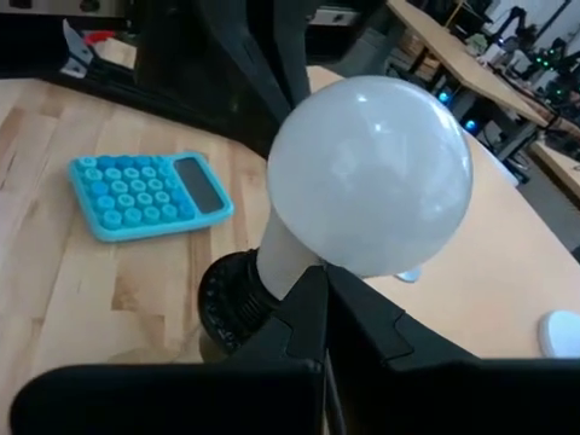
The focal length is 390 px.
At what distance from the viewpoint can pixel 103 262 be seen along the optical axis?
0.368m

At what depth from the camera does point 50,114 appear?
46.7 centimetres

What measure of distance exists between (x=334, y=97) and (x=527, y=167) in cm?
397.5

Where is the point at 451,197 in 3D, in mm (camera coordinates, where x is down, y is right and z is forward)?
(-6, 45, 109)

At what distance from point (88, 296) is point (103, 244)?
0.193 ft

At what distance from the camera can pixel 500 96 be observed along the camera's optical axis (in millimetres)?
2470

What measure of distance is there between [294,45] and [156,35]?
0.051m

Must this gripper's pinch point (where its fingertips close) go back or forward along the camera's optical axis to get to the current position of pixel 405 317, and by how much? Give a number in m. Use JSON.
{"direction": "back", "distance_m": 0.034}

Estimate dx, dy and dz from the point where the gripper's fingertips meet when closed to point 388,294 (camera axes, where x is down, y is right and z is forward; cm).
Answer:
(8.6, 12.3, 43.1)

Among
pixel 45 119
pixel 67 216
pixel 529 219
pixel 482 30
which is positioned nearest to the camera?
pixel 67 216

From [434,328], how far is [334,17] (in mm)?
458

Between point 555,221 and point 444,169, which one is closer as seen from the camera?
point 444,169

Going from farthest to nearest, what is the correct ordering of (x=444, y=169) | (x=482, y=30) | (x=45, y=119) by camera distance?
1. (x=482, y=30)
2. (x=45, y=119)
3. (x=444, y=169)

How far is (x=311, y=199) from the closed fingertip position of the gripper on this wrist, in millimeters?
24

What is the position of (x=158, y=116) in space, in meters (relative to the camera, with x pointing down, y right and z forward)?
(-0.145, -0.188, 0.568)

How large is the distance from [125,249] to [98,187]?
0.067m

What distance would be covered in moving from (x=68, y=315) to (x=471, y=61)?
331.7cm

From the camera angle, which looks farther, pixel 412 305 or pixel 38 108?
pixel 412 305

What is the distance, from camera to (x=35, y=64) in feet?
0.468

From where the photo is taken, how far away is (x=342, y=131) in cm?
10.7

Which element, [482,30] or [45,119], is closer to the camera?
[45,119]

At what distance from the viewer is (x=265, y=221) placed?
1.729ft

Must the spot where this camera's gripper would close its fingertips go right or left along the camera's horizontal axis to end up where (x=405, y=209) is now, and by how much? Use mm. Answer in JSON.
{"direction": "right", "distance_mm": 19}

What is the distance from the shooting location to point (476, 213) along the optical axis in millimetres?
916

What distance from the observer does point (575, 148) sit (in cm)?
348.8

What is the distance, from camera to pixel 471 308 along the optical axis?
61.7cm

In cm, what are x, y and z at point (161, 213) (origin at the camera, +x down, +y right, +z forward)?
(-0.4, -13.4, 41.5)
